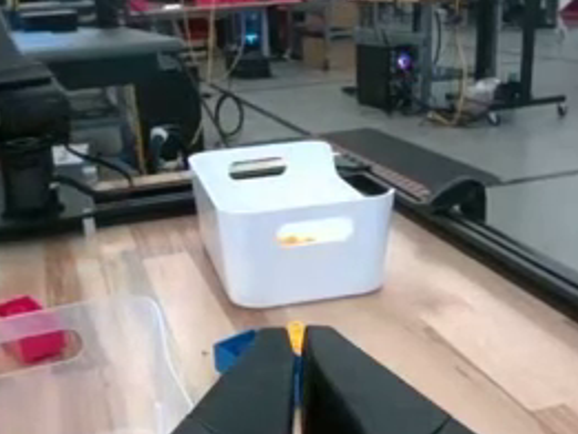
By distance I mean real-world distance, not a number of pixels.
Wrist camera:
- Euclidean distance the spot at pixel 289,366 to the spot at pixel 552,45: 595cm
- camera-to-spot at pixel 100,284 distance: 58cm
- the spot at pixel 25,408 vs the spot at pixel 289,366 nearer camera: the spot at pixel 289,366
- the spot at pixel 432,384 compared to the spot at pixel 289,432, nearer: the spot at pixel 289,432
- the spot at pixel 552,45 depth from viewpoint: 556cm
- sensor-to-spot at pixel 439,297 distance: 55cm
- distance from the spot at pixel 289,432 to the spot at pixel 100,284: 54cm
